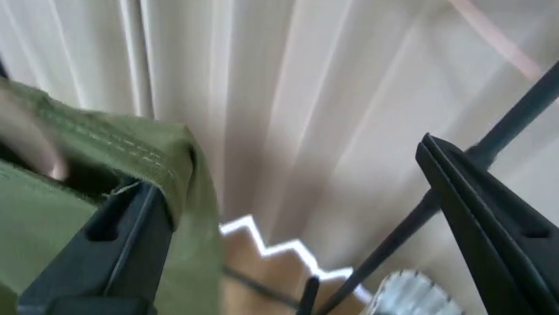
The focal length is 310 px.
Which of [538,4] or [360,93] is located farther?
[360,93]

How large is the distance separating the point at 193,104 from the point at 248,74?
18.0cm

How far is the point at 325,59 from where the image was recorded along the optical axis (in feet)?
1.923

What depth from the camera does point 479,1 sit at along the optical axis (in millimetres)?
446

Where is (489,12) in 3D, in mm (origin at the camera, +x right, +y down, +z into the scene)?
(313, -216, 453)

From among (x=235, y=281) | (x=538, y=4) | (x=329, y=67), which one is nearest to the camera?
(x=538, y=4)

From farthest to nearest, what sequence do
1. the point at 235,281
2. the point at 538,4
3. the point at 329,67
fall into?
1. the point at 235,281
2. the point at 329,67
3. the point at 538,4

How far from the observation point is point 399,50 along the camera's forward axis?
0.536 meters

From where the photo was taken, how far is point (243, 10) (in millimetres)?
563

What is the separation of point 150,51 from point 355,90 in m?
0.456

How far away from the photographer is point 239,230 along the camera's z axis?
1.053 m

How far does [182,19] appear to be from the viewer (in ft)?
1.967

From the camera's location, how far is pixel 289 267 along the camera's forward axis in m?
1.011

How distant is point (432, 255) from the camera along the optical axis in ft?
2.172

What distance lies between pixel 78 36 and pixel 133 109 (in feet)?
0.758

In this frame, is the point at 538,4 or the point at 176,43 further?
the point at 176,43

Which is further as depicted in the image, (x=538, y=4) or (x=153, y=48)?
(x=153, y=48)

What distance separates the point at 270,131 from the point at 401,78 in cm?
32.4

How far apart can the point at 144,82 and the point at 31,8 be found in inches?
11.09

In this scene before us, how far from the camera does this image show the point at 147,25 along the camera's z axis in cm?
64.4

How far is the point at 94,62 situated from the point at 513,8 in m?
0.787

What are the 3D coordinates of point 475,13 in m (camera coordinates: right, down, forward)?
(0.296, -0.217, 0.458)

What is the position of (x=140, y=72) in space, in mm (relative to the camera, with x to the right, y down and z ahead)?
(-325, -200, 733)
